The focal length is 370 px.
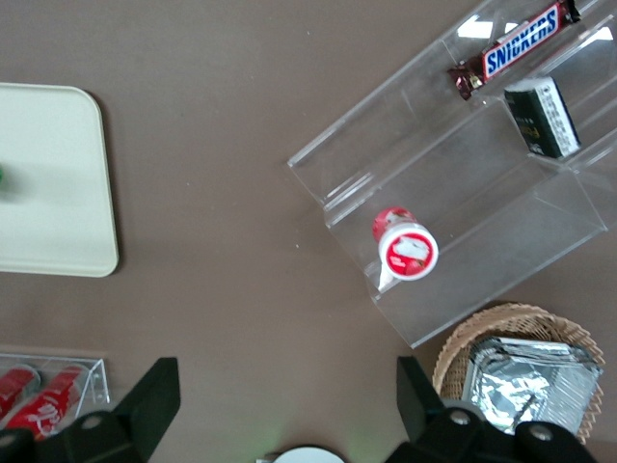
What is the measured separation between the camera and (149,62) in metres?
0.47

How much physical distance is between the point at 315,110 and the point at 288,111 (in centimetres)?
3.5

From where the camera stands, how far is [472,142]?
1.563ft

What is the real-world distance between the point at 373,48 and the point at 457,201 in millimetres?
225

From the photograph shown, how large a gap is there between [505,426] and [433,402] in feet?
1.92

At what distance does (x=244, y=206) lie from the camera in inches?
20.51

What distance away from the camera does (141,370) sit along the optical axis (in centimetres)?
61.5

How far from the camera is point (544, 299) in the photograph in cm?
55.1

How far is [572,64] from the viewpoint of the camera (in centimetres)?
43.5

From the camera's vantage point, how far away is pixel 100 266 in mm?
553

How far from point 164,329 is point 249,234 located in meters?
0.22

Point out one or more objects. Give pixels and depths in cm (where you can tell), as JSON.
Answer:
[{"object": "red-lidded bottle", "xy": [407, 253], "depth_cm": 35.3}, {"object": "clear stepped stand", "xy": [500, 183]}]

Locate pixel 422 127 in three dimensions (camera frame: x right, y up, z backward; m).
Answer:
(0.142, 0.135, -0.479)

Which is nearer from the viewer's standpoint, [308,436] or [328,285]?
[328,285]

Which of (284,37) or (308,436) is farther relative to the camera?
(308,436)

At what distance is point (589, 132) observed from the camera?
1.342ft

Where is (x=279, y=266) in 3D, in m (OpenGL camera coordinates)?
(-0.050, -0.051, -0.548)

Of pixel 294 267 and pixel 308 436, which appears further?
pixel 308 436
